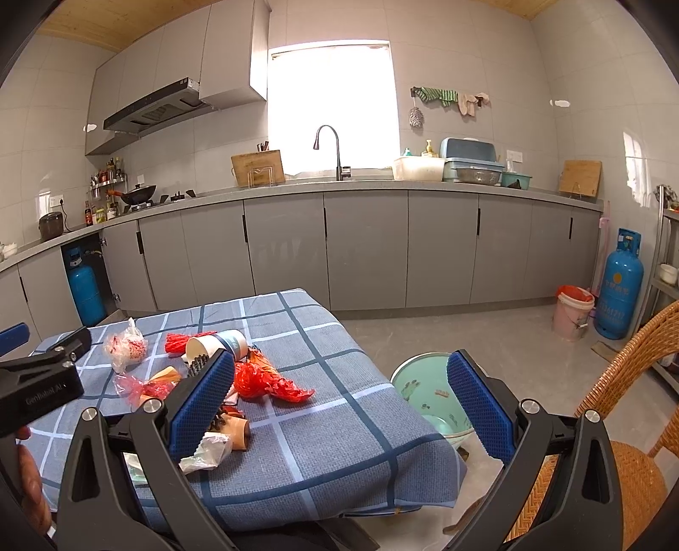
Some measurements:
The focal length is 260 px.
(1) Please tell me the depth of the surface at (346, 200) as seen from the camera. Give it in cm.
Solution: 127.4 cm.
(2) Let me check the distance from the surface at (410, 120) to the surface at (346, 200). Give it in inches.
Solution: 37.1 in.
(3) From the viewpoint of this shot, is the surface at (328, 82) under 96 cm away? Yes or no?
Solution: No.
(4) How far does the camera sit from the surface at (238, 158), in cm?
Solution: 157.7 cm.
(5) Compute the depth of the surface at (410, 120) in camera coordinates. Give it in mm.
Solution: 1593 mm.
